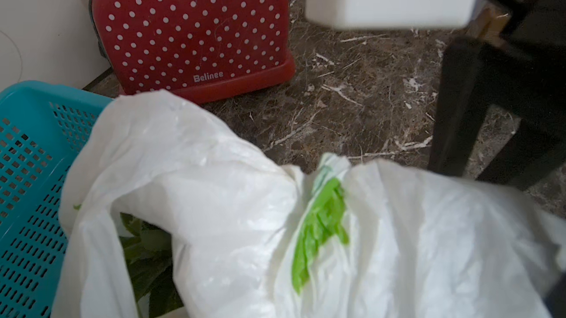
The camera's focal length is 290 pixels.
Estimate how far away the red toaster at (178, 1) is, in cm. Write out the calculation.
Actual size ≈ 23.7 cm
Edges: (89, 2), (288, 1)
Size in the image = sqrt((288 - 89)^2 + (2 - 1)^2) = 199 px
Depth = focal length * actual size / size in the image = 290 * 23.7 / 199 = 34.5 cm
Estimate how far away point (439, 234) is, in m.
0.08
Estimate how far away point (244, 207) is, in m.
0.08
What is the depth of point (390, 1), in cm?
5.9
